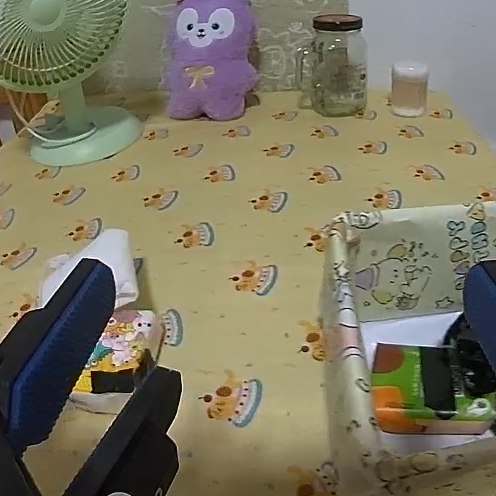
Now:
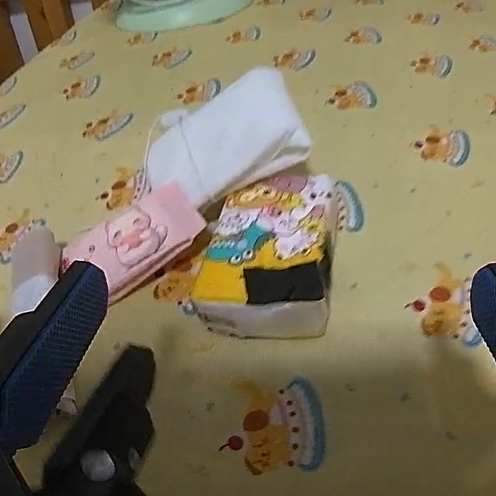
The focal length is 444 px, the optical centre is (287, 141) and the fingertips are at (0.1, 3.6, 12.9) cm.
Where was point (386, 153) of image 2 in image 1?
[209, 286]
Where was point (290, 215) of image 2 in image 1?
[123, 337]
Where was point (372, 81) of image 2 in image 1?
[214, 221]
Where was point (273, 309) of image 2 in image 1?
[106, 396]
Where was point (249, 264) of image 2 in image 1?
[94, 368]
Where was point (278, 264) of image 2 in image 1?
[111, 369]
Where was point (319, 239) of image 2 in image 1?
[137, 355]
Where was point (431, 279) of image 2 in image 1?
[220, 380]
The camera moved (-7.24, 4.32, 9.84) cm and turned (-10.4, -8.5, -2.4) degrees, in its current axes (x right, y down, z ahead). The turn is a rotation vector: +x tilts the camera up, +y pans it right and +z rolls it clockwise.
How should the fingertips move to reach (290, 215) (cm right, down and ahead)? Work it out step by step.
Match in image 1: (123, 337)
Lens distortion: too large to triangulate
Depth by eye ~ 19.0 cm
Right of the camera = (x - centre x) * depth / focal length = (290 - 287) * 19.0 / 444 = 0.1 cm
Down from the camera = (y - centre y) * depth / focal length = (215 - 141) * 19.0 / 444 = 3.2 cm
Offset = (right, down, depth) - fingertips = (0.1, 3.2, 19.0) - (0.1, 3.6, 12.9) = (0.0, -0.4, 6.1) cm
Between the fingers? no
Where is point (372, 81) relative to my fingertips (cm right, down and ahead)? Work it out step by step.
Match in image 1: (214, 221)
Lens distortion: small
Corrected for the turn = (214, 221) rotated by (10.4, 8.5, 2.4) degrees = (280, 137)
Parallax in x = 280 - 372 = -92 px
Pixels from centre = 280 - 287 = -7 px
Depth = (focal length * move right - pixels from centre * move ahead) / parallax = (444 * (-7.24) - (-7) * 9.84) / (-92) = (-3214.56 - (-68.88)) / (-92) = -3145.68 / (-92) = 34.2 cm
Right of the camera = (x - centre x) * depth / focal length = (372 - 287) * 34.2 / 444 = 6.5 cm
Down from the camera = (y - centre y) * depth / focal length = (81 - 141) * 34.2 / 444 = -4.6 cm
Offset = (right, down, depth) - fingertips = (6.5, -4.6, 34.2) - (0.1, 3.6, 12.9) = (6.4, -8.2, 21.3) cm
Between the fingers? no
